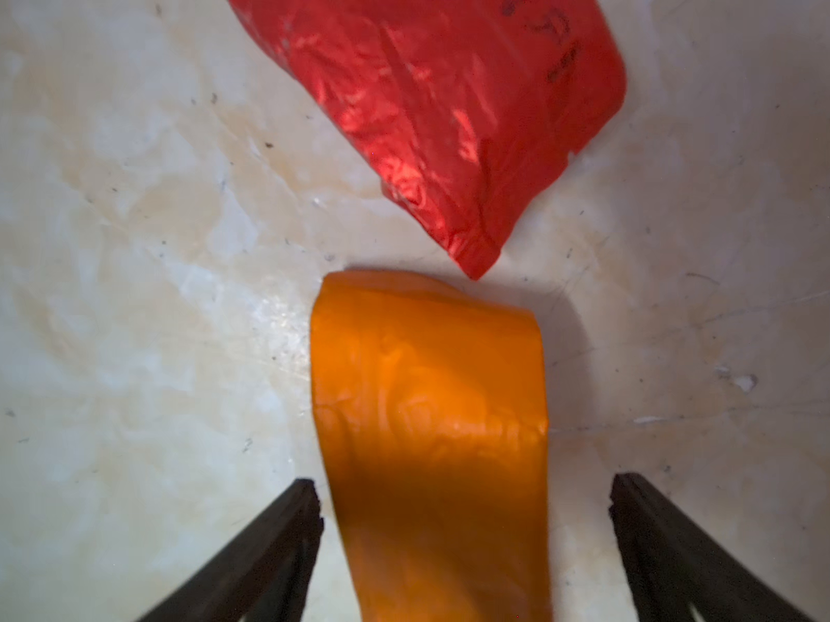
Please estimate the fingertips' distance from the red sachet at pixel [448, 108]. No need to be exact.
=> 9 cm
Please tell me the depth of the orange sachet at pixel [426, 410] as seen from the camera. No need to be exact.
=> 8 cm
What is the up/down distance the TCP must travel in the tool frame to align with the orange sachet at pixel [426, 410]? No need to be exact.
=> Up by 3 cm
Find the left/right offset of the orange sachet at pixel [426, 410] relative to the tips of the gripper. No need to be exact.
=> Left by 1 cm
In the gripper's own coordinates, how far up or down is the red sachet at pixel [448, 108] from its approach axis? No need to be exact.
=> Up by 9 cm
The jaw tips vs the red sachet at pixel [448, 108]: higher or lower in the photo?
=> Lower
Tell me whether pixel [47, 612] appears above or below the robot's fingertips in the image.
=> Below
